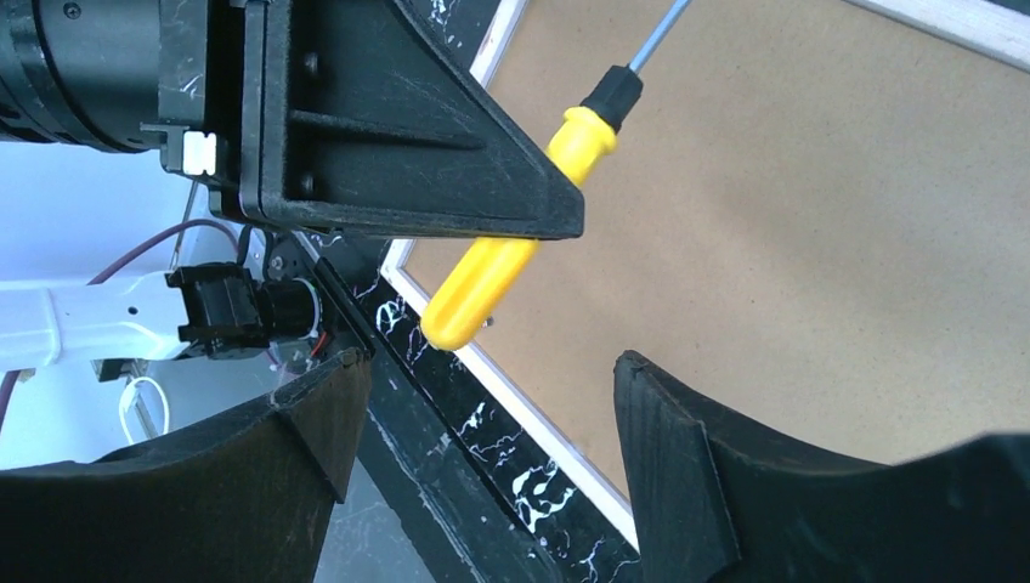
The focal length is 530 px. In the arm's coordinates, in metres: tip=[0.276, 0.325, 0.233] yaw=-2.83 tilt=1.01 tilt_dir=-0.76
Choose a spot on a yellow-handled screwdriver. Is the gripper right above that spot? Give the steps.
Yellow-handled screwdriver: pixel (477, 284)
Spot straight below the gripper: (708, 316)
Offset right in the picture: about -0.005 m
Offset up in the picture: about 0.021 m
Picture right, in the arm's axes = (cos(yaw), sin(yaw)) = (cos(-2.83), sin(-2.83)) = (-0.952, -0.307)
Picture up, in the arm's axes = (-sin(yaw), cos(yaw)) = (0.307, -0.952)
Move = offset right * picture right + offset up * picture up = -0.005 * (-0.952, -0.307) + 0.021 * (0.307, -0.952) = (0.011, -0.018) m
Goal = tip + move = (0.276, 0.325) + (0.011, -0.018) = (0.287, 0.307) m
Distance to move = sqrt(0.011^2 + (-0.018)^2) = 0.021 m
Lined up (within 0.02 m)? 0.021 >= 0.02, so no
